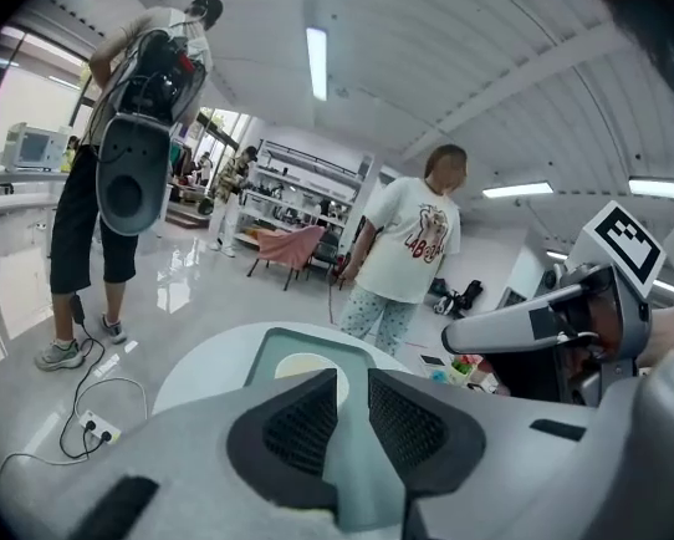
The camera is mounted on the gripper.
Comparing how far the point at (503,245) and the point at (517,202) are from the camera, the farther is the point at (503,245).
Comparing how far the point at (332,195) and the point at (489,278) are from the camera, the farther is the point at (489,278).
Comparing how far the point at (488,301) and the point at (269,198) are from the camera, the farther is the point at (488,301).
Along the camera's viewing axis, the point at (296,159) is 3.15 m out.
